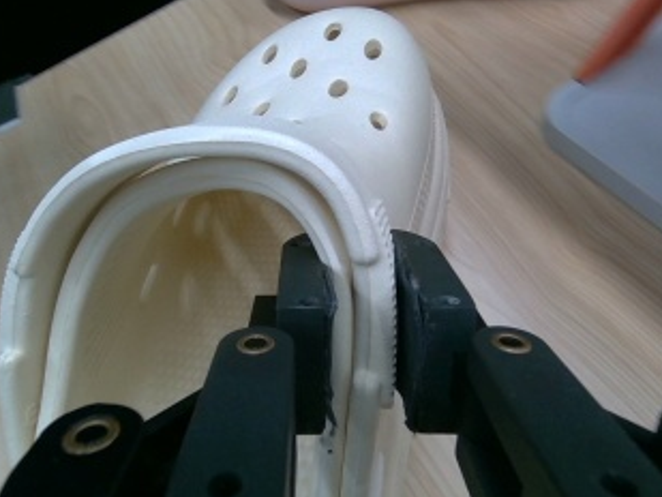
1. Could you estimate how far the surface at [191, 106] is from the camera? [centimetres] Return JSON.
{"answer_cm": 30.0}
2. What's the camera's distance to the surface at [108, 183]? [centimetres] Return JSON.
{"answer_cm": 8.7}
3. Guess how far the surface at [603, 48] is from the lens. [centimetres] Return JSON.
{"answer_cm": 23.2}
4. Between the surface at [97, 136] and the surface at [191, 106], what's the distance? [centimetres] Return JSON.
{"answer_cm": 6.6}
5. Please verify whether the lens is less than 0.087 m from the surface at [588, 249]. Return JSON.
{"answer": false}
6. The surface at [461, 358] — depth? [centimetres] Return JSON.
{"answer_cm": 7.6}
